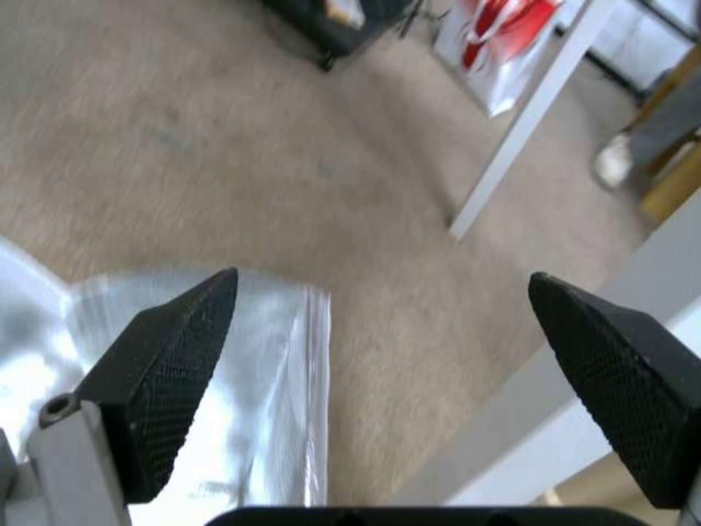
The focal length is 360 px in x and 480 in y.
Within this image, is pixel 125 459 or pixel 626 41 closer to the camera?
pixel 125 459

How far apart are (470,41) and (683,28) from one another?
1700 millimetres

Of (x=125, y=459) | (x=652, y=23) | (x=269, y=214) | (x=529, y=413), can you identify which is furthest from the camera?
(x=652, y=23)

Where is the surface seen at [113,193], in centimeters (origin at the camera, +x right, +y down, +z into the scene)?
(-34.3, -7.8, 50.2)

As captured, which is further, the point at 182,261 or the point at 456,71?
the point at 456,71

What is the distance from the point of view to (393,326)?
0.570 meters

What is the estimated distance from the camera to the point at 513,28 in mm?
1053

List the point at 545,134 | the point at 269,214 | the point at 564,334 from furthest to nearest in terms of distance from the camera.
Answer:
the point at 545,134 > the point at 269,214 > the point at 564,334

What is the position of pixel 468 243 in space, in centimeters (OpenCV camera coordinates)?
(25.2, -3.6, 77.5)

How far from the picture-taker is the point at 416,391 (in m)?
0.524

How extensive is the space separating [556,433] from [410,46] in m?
1.212

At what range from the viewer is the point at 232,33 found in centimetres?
82.0

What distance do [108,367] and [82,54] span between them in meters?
0.744

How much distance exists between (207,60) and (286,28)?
0.901ft

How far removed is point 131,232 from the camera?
0.482 metres

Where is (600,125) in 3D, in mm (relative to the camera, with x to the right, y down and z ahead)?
(1154, -492, 1641)

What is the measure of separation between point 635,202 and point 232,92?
1.453 meters

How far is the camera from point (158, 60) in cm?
68.1

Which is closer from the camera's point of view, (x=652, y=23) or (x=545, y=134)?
(x=545, y=134)

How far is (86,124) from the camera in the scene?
0.542 meters

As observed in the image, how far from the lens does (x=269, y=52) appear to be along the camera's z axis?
845mm

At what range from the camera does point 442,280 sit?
2.222ft

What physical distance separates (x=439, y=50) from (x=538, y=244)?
0.660 m
